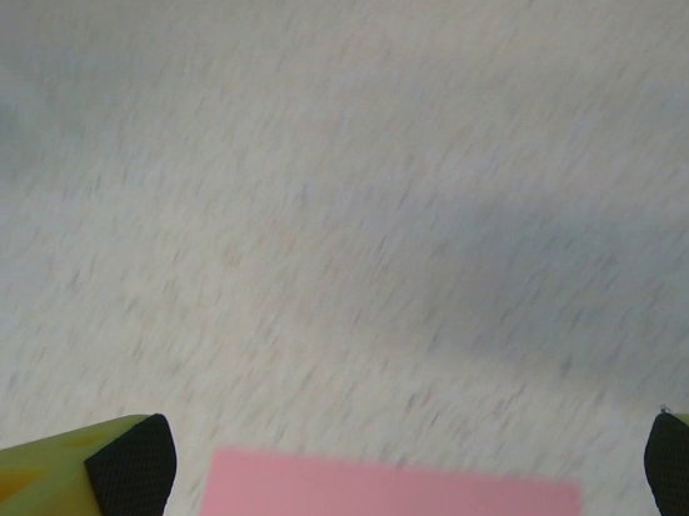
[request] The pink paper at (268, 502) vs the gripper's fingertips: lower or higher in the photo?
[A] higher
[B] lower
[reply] [B] lower
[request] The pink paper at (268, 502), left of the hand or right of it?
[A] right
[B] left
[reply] [B] left
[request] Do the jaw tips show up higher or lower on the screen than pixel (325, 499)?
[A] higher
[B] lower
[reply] [A] higher
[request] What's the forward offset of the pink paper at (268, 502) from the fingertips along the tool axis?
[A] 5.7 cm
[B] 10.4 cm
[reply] [B] 10.4 cm
